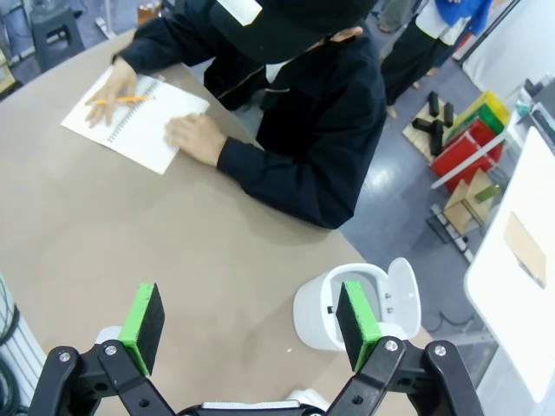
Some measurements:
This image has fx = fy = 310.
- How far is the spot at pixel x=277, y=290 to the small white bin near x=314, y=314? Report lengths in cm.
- 11 cm
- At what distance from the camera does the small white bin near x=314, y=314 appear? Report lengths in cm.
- 47 cm
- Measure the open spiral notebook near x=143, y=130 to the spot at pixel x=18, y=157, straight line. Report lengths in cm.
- 32 cm
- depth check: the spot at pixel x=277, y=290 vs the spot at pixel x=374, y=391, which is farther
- the spot at pixel x=277, y=290
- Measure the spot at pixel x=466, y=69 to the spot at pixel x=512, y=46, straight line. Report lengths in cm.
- 66 cm
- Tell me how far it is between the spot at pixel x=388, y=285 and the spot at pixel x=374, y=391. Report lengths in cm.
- 23 cm
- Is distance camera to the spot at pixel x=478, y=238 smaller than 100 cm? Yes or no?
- no
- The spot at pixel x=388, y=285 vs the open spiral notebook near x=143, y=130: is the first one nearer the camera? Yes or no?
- yes
